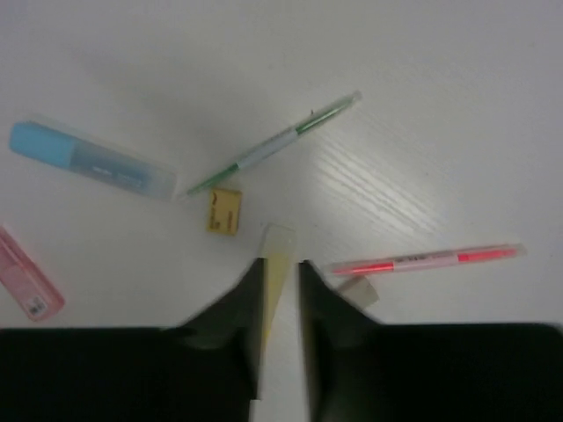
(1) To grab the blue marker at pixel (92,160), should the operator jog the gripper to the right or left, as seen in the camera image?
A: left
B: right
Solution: A
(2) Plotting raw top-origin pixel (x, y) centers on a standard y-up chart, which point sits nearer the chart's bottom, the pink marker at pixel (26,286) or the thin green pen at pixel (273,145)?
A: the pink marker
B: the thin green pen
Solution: B
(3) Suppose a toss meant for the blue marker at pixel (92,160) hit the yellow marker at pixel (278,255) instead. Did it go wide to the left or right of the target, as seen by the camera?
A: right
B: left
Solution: A
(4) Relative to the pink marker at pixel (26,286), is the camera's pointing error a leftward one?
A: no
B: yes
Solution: A
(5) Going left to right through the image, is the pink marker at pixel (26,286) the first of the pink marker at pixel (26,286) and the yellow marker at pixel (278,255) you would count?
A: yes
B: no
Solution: A
